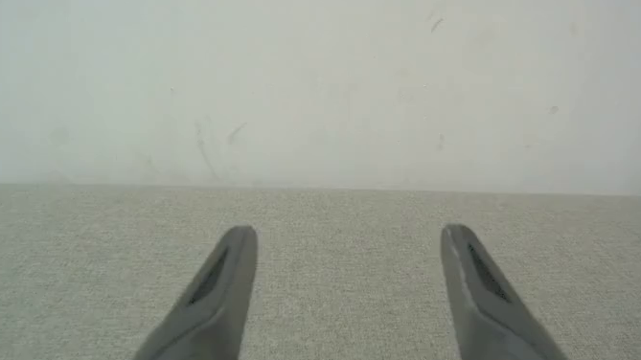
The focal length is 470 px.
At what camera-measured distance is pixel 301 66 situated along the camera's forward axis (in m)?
0.491

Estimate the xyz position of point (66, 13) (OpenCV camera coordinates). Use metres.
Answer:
(-0.237, -0.155, 0.461)

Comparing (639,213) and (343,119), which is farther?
(343,119)

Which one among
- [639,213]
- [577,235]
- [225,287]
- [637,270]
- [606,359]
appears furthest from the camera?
[639,213]

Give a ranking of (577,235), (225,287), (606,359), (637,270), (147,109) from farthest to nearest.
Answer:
(147,109) > (577,235) > (637,270) > (606,359) > (225,287)

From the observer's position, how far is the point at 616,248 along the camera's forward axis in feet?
1.078

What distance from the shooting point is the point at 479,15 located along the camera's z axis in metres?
0.465

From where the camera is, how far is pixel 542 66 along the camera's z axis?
0.493 m

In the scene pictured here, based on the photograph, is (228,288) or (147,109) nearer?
(228,288)

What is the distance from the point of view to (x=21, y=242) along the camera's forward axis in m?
0.323

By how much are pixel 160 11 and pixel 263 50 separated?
0.328 feet

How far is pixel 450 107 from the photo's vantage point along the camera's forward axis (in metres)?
0.516

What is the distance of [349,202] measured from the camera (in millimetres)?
386

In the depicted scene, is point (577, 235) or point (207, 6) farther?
point (207, 6)

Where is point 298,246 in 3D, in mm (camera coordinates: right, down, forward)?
(-15, 45, 319)

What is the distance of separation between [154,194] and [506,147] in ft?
1.257

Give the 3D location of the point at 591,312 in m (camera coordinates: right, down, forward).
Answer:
(0.156, 0.078, 0.262)

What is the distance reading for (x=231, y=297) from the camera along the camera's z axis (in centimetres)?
8.9

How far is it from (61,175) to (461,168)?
17.73 inches

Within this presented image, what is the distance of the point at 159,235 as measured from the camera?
332 millimetres

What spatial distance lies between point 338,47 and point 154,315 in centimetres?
32.0

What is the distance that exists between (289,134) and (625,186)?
1.410 feet

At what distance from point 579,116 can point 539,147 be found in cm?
5.7
